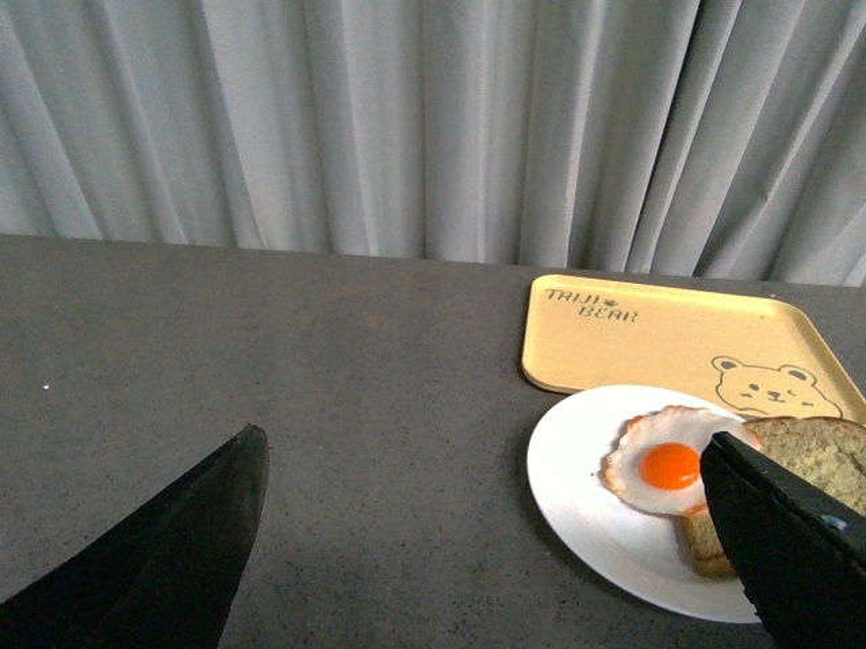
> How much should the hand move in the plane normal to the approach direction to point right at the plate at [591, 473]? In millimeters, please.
Right by 113 mm / down by 230 mm
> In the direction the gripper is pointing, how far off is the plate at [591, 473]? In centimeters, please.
Approx. 22.4 cm
